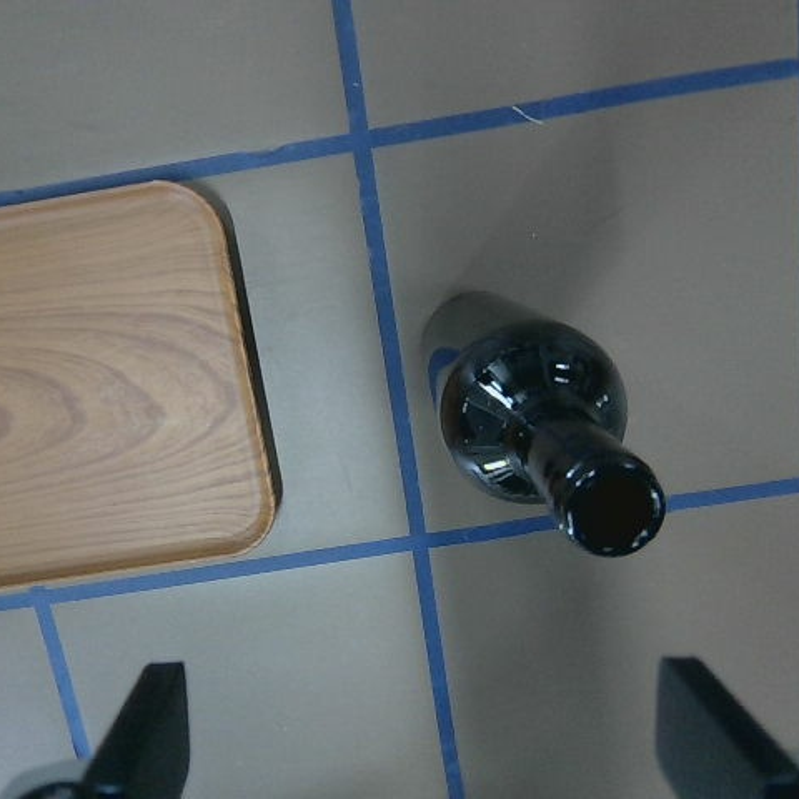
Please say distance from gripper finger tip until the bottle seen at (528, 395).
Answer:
13.9 centimeters.
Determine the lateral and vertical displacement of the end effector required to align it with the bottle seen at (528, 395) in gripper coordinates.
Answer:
Right 4.8 centimeters, then up 4.7 centimeters.
